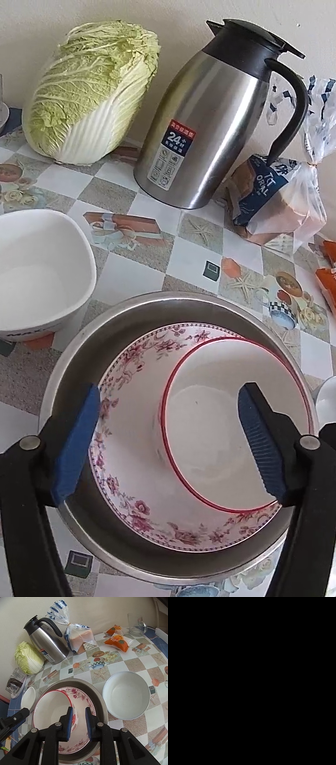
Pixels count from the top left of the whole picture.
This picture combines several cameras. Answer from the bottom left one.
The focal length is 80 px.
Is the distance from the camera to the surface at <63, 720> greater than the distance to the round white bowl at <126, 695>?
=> No.
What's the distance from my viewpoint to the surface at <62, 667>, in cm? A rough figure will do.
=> 36 cm.
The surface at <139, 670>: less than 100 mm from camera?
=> No.
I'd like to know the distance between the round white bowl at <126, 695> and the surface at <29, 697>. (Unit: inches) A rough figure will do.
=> 15 in.
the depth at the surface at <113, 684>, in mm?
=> 189 mm.
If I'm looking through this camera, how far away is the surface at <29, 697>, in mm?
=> 301 mm.
